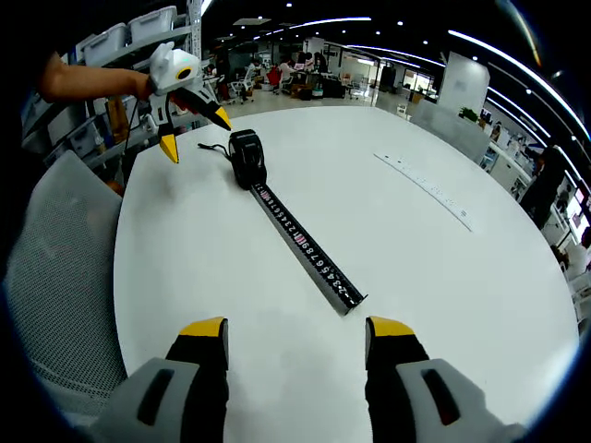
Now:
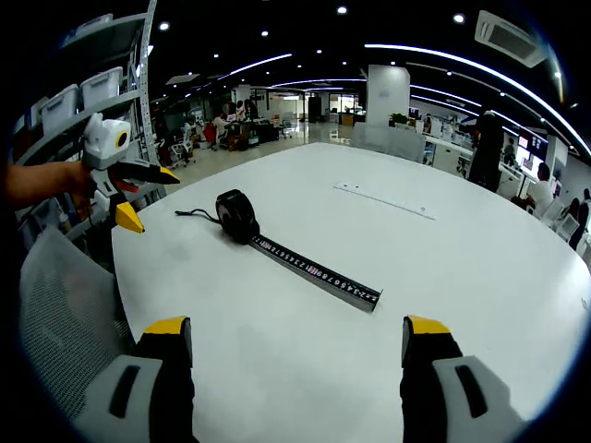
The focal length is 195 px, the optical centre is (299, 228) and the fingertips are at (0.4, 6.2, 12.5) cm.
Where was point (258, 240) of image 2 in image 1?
[260, 188]
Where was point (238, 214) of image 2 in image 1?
[243, 155]
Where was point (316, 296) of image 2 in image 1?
[294, 273]
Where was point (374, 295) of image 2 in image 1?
[354, 298]
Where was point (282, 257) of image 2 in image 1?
[275, 213]
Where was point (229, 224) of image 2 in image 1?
[235, 164]
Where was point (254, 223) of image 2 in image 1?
[262, 169]
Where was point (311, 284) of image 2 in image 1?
[293, 256]
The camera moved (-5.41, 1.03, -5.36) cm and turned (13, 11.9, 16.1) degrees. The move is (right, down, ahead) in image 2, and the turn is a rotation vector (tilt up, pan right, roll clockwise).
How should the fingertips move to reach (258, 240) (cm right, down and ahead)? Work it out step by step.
In image 1: (260, 188)
Lens distortion: small
With the camera's turn undone = (260, 188) rotated by (-13, -11.9, -16.1) degrees = (213, 250)
Parallax in x = 213 - 258 = -45 px
Pixels from centre = 213 - 299 = -86 px
Depth = (focal length * move right - pixels from centre * move ahead) / parallax = (195 * (-5.41) - (-86) * (-5.36)) / (-45) = (-1054.95 - 460.96) / (-45) = -1515.91 / (-45) = 33.7 cm
Right of the camera = (x - centre x) * depth / focal length = (258 - 299) * 33.7 / 195 = -7.1 cm
Down from the camera = (y - centre y) * depth / focal length = (240 - 228) * 33.7 / 195 = 2.1 cm
From the fingertips = (right, down, depth) - fingertips = (-7.1, 2.1, 33.7) - (0.4, 6.2, 12.5) = (-7.5, -4.1, 21.2) cm
Would closing now pinch that exact spot? no
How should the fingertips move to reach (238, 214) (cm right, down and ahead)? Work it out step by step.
In image 1: (243, 155)
Lens distortion: small
With the camera's turn undone = (243, 155) rotated by (-13, -11.9, -16.1) degrees = (187, 222)
Parallax in x = 187 - 238 = -51 px
Pixels from centre = 187 - 299 = -112 px
Depth = (focal length * move right - pixels from centre * move ahead) / parallax = (195 * (-5.41) - (-112) * (-5.36)) / (-51) = (-1054.95 - 600.32) / (-51) = -1655.27 / (-51) = 32.5 cm
Right of the camera: about -10.4 cm
Down from the camera: about -2.4 cm
From the fingertips = (right, down, depth) - fingertips = (-10.4, -2.4, 32.5) - (0.4, 6.2, 12.5) = (-10.8, -8.6, 20.0) cm
Would closing now pinch that exact spot? no
